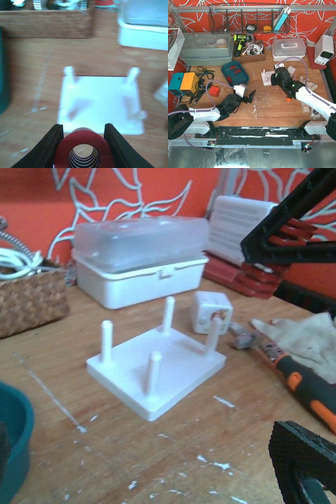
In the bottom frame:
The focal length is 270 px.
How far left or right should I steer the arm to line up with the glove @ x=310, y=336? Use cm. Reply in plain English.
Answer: The side-to-side move that centers the gripper on the glove @ x=310, y=336 is 27.7 centimetres to the right.
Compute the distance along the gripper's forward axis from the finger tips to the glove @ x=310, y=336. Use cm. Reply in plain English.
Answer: To be level with the glove @ x=310, y=336, the gripper must still advance 32.7 centimetres.
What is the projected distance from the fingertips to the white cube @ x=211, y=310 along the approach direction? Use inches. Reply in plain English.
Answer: The white cube @ x=211, y=310 lies ahead of the gripper tips, along the gripper axis, by 13.6 inches.
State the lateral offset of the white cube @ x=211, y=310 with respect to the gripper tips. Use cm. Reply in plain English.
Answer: Compared with the fingertips, the white cube @ x=211, y=310 sits off to the side by 11.4 centimetres to the right.
